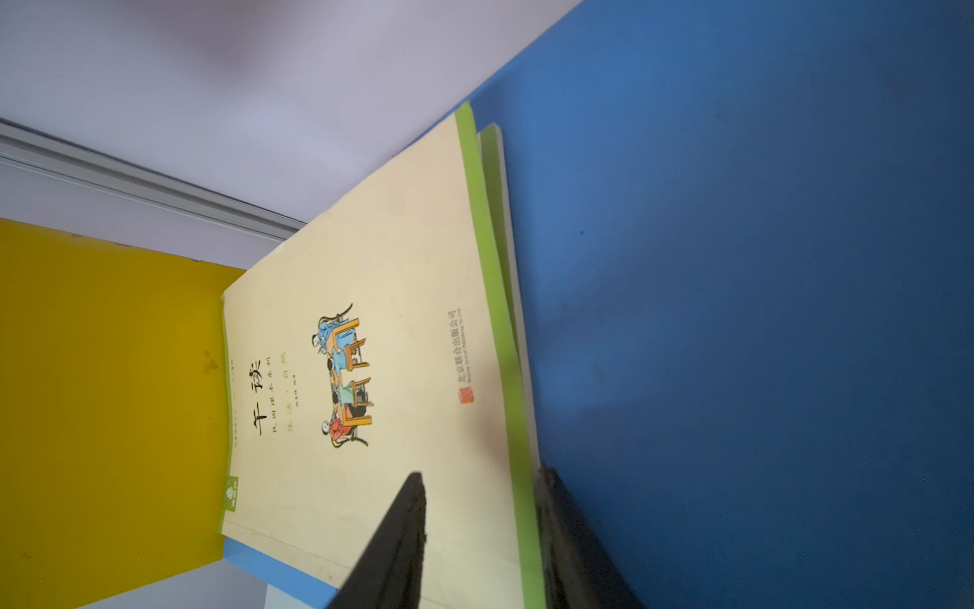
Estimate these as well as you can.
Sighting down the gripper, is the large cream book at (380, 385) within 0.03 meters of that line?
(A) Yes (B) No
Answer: (B) No
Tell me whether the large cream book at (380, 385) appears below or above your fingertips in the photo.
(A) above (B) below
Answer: (A) above
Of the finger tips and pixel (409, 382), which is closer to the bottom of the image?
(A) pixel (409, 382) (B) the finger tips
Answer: (B) the finger tips
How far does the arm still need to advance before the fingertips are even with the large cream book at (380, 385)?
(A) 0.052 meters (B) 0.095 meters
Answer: (A) 0.052 meters
